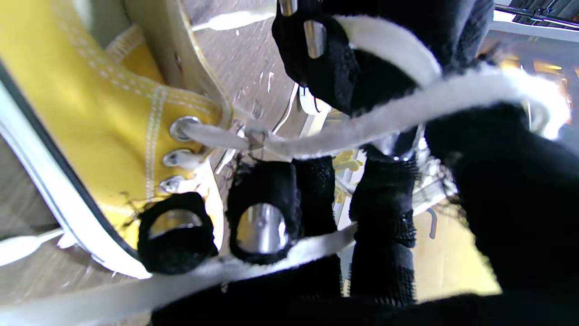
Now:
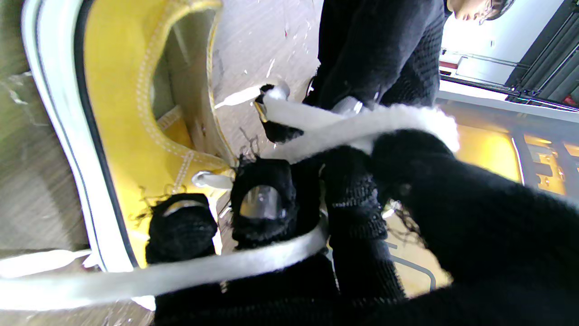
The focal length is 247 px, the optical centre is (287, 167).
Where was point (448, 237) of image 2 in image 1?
on the gripper
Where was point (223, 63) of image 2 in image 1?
out of view
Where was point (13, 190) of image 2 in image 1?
out of view
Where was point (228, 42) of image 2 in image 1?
out of view
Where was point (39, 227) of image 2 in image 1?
out of view
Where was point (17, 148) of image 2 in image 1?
out of view
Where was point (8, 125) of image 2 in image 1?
out of view
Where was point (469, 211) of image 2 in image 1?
on the gripper
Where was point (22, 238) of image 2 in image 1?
out of view
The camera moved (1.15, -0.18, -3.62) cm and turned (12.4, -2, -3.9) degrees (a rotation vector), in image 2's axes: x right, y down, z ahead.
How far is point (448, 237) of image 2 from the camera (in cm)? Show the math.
In image 1: it moves with the camera, so can't triangulate
Depth ≈ 6.3 cm
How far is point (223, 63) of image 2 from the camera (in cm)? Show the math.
In image 1: out of view, so can't triangulate
Depth ≈ 23.1 cm
